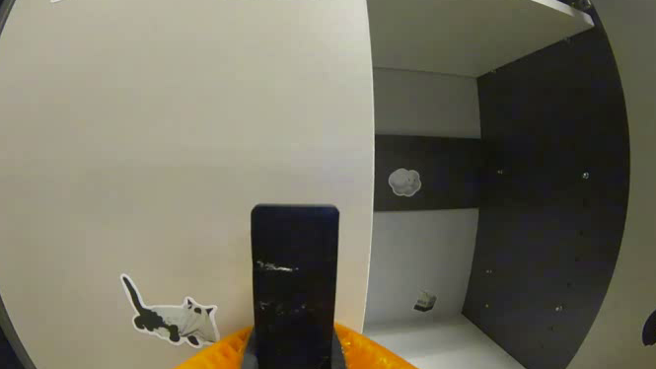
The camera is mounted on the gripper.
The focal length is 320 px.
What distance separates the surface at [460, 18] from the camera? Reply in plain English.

It's roughly 251 mm from the lens.

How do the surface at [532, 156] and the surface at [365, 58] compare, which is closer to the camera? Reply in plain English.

The surface at [365, 58] is nearer.

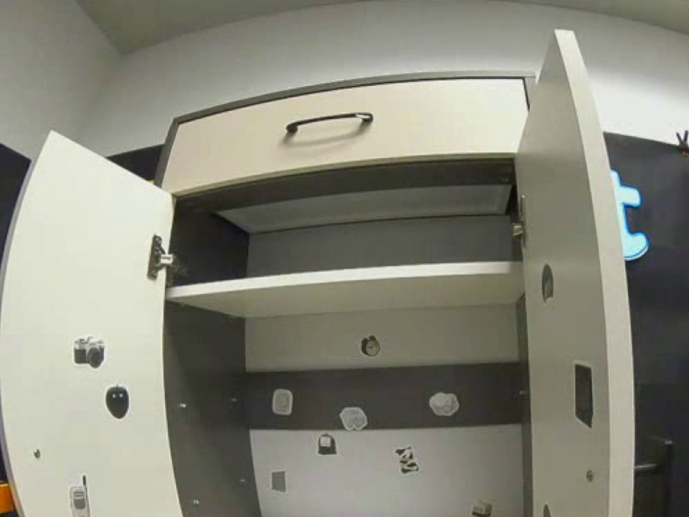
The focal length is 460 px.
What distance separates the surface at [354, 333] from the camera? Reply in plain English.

It's roughly 768 mm from the lens.

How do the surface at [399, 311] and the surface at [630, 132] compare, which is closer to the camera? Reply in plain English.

The surface at [399, 311] is nearer.

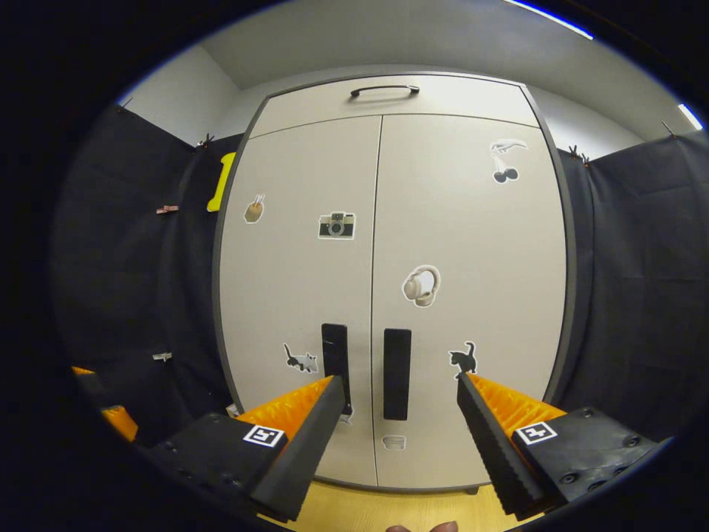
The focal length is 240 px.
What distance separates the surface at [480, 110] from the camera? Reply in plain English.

It's roughly 254 mm from the lens.

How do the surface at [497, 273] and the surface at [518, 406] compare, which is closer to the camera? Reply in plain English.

The surface at [518, 406] is nearer.

